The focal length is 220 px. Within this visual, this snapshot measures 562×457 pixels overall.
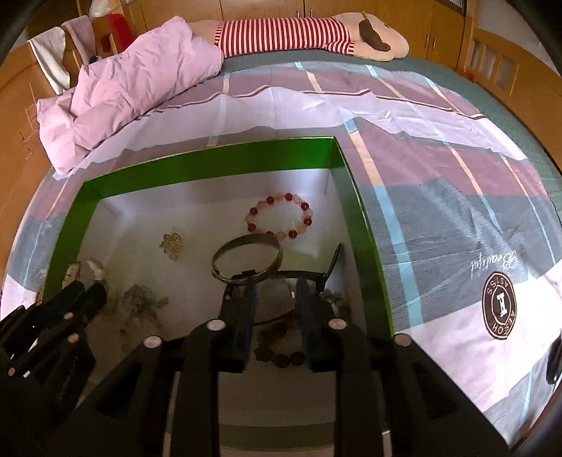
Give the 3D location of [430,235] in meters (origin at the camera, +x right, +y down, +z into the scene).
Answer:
(0.159, 0.007, 0.184)

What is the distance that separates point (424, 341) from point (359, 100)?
1.319ft

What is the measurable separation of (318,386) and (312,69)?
2.003 feet

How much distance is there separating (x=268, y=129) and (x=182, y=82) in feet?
1.070

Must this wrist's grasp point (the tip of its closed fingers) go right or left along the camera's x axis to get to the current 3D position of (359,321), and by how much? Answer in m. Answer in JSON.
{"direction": "right", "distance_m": 0.054}

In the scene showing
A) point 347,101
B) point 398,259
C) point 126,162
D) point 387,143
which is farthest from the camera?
point 347,101

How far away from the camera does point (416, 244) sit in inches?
7.16

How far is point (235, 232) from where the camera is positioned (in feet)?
0.665

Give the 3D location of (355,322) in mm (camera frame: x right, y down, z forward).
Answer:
(56, 67, 138)

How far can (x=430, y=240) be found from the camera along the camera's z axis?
7.16 inches

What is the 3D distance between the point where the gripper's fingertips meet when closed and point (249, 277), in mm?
24

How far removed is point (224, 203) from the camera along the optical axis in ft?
0.714

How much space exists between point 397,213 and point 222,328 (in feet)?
0.658

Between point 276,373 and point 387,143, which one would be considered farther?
point 387,143

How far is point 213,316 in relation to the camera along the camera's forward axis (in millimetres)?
162

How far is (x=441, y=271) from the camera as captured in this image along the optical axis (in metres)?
0.164

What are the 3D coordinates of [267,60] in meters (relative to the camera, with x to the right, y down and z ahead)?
(-0.034, -0.541, 0.540)

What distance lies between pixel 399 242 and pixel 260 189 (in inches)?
5.73

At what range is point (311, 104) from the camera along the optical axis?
0.316m

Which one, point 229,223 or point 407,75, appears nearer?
point 229,223

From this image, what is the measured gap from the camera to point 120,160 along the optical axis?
0.298 meters

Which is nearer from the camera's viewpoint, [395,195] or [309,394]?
[309,394]

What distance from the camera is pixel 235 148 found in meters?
0.167

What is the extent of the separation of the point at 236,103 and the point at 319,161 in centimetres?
27.0

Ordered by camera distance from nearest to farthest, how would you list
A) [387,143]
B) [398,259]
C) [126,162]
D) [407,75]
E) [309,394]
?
[309,394], [398,259], [387,143], [126,162], [407,75]

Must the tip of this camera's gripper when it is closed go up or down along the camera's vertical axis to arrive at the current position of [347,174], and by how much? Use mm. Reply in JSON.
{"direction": "up", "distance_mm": 74}

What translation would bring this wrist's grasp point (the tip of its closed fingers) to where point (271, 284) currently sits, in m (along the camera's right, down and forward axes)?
(-0.006, 0.007, 0.037)
